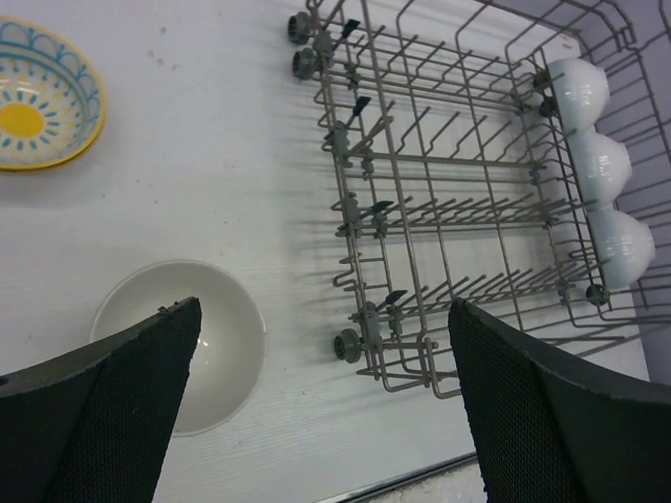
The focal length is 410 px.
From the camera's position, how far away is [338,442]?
0.43 meters

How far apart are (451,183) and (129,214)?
400 millimetres

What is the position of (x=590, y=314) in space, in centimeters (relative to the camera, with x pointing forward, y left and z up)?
(65.2, -40.0, -9.7)

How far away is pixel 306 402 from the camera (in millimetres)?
422

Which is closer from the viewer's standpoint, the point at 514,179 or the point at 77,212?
the point at 77,212

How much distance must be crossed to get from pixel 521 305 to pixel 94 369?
1.955ft

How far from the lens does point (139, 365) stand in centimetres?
10.5

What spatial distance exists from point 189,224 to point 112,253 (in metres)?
0.07

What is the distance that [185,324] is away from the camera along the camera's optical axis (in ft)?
0.44

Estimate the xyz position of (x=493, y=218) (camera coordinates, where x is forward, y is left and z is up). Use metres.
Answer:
(0.583, -0.216, 0.052)

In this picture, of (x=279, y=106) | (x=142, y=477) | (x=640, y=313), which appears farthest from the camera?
(x=640, y=313)

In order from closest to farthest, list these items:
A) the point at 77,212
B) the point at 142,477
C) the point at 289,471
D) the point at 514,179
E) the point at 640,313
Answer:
the point at 142,477, the point at 77,212, the point at 289,471, the point at 514,179, the point at 640,313

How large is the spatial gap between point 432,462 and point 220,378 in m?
0.30

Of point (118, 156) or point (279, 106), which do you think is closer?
point (118, 156)

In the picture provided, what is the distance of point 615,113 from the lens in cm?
80.8

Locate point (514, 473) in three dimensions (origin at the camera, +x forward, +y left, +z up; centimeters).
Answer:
(9.7, -4.1, -5.2)

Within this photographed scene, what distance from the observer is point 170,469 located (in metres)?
0.35

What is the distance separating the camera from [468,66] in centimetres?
62.9

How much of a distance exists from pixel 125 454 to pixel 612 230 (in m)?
0.62

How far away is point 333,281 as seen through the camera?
460mm

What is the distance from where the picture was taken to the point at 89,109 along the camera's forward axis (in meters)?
0.33

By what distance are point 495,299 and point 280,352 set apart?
0.30 metres

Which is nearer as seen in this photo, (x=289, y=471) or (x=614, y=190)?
(x=289, y=471)
